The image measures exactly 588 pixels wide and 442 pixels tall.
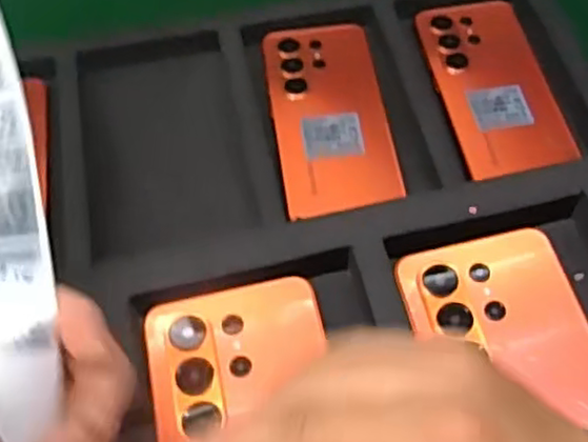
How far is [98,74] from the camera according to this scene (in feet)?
1.709

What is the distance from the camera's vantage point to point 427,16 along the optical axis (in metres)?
0.539

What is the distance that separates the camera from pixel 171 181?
46.8 cm

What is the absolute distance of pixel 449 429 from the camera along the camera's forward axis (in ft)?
0.554

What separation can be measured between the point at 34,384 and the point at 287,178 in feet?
0.905

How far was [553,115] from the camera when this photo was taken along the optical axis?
1.591 ft

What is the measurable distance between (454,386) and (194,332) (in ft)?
0.536

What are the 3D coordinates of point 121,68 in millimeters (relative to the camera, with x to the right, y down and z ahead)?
(-125, -110, 529)

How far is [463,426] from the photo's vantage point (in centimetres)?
16.8

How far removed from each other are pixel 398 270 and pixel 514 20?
0.289 m

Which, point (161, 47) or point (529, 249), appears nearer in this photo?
point (529, 249)

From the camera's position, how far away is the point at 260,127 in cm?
47.7

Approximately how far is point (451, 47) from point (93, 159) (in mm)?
268

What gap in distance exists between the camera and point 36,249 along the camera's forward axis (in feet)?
0.741

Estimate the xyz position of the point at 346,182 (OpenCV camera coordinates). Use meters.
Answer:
(0.035, -0.025, 0.466)

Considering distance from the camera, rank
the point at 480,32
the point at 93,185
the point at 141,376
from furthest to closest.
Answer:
the point at 480,32 → the point at 93,185 → the point at 141,376

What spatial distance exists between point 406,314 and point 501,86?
25.1 centimetres

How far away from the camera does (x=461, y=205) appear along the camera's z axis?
1.083 ft

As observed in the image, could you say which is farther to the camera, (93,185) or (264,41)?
(264,41)

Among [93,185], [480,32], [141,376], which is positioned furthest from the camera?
[480,32]

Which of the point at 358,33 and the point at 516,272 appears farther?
the point at 358,33

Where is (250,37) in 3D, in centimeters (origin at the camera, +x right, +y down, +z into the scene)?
(-3.2, -13.6, 53.6)

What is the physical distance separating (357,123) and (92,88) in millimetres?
188
